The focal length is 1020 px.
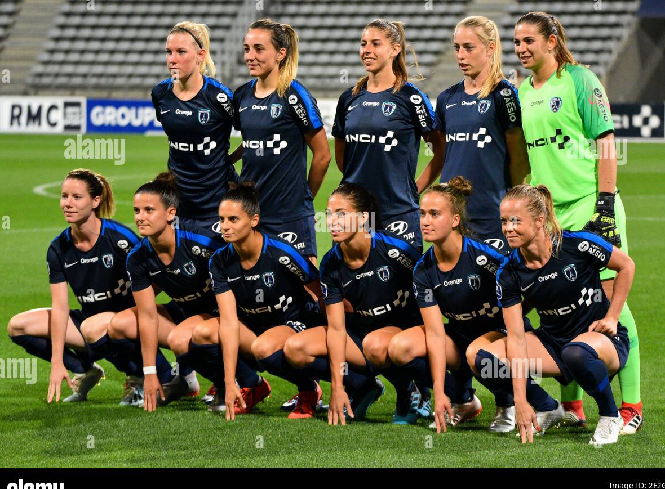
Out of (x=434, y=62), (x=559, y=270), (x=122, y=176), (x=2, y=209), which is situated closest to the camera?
(x=559, y=270)

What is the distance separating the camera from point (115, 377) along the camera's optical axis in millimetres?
6482

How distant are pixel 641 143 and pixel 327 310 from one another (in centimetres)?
2035

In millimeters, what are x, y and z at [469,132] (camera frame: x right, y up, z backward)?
(726, 593, -5381)

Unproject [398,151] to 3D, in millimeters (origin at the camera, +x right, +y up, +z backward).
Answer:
(364, 519, -5651)

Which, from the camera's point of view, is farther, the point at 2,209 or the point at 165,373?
the point at 2,209

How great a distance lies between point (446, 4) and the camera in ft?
101

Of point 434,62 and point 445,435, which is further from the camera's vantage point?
point 434,62

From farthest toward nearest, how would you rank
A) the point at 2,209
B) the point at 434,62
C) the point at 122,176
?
the point at 434,62, the point at 122,176, the point at 2,209

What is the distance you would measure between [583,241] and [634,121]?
789 inches

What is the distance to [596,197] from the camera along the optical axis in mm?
5208

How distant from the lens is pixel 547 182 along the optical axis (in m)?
5.20

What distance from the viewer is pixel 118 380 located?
639 centimetres

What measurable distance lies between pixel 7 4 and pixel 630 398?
33298mm

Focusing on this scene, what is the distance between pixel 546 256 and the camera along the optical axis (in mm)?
4921

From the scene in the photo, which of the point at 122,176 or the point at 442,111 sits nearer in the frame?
the point at 442,111

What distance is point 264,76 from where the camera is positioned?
5.77 meters

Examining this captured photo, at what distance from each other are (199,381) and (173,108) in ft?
5.76

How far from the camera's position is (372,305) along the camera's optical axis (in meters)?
5.45

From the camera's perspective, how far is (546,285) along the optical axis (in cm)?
493

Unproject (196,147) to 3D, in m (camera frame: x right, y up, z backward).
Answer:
(-0.78, 0.56, -5.87)

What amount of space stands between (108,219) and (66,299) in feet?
1.75
